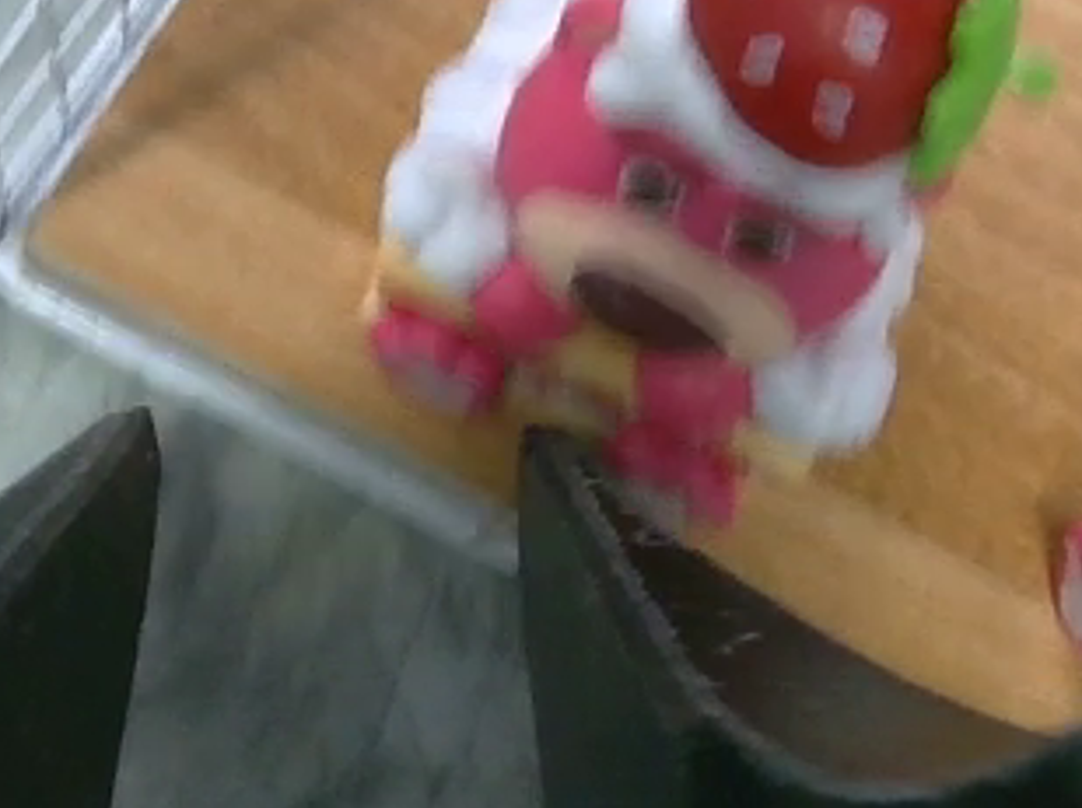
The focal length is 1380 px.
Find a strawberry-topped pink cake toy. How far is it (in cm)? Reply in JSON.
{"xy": [660, 194], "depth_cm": 11.1}
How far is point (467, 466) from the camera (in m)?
0.154
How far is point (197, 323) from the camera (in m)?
0.155
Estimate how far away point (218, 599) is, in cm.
15.8
